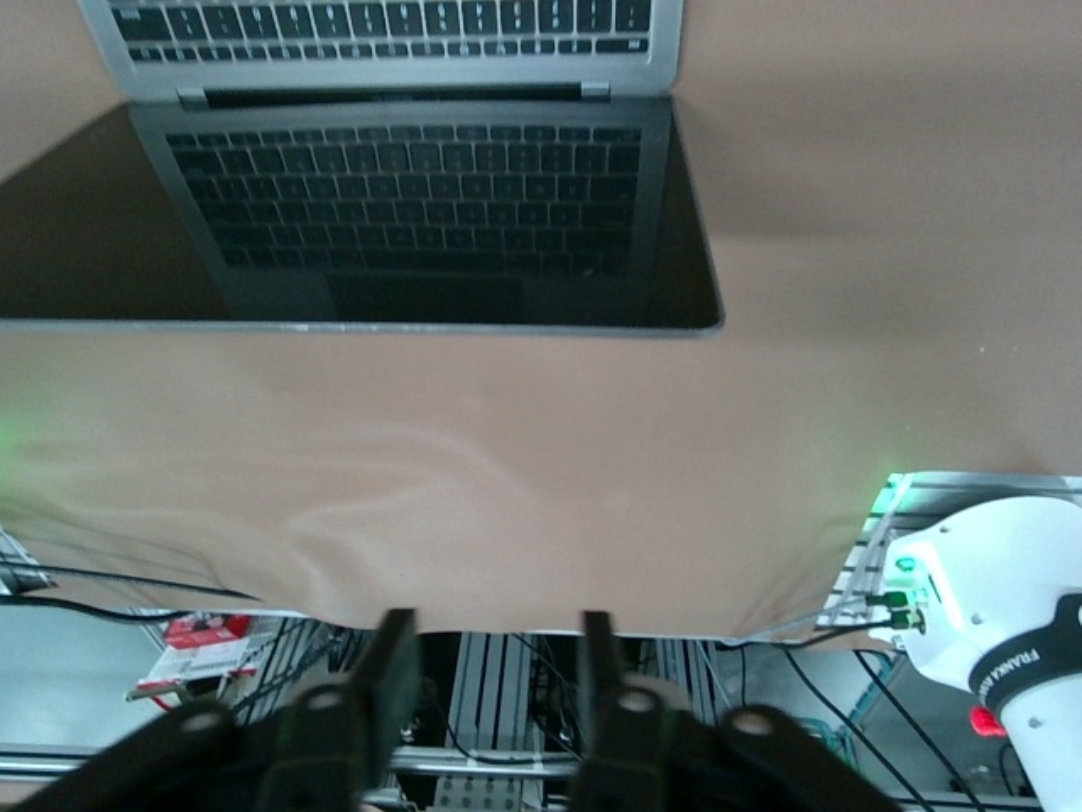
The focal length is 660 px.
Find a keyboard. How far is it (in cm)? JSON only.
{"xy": [486, 29], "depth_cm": 32.5}
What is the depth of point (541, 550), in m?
0.612
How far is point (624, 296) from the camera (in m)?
0.213
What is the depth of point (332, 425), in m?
0.519
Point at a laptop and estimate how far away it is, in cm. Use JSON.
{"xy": [374, 164], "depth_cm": 29.4}
